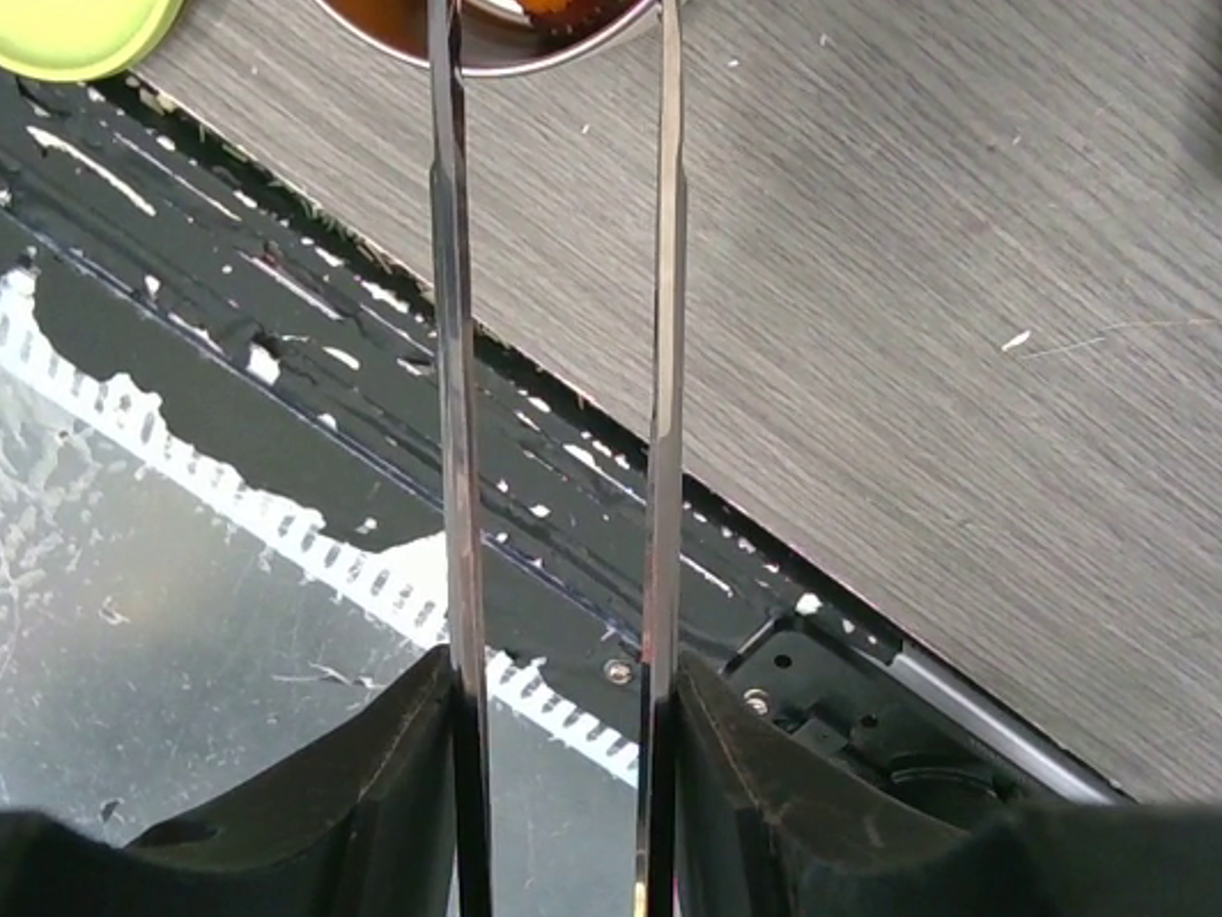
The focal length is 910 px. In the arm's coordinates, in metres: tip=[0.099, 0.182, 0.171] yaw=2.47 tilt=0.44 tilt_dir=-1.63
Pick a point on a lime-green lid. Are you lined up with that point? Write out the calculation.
Lime-green lid: at (67, 40)
Where the gripper would land: (706, 365)
Offset right in the image ≈ -0.198 m
Offset up in the image ≈ 0.092 m
Image right, in the arm's axes = (cos(yaw), sin(yaw)) = (cos(2.47), sin(2.47)) = (-0.783, 0.622)
Image up, in the arm's axes = (-sin(yaw), cos(yaw)) = (-0.622, -0.783)
Move = offset right · image right + offset up · image up = -0.198 · (-0.783, 0.622) + 0.092 · (-0.622, -0.783) = (0.098, -0.195) m
Goal = tip + move = (0.099, 0.182) + (0.098, -0.195) = (0.197, -0.013) m
Length of the move = √(0.098² + (-0.195)²) = 0.218 m
Lined up (within 0.02 m)? 0.218 ≥ 0.02, so no
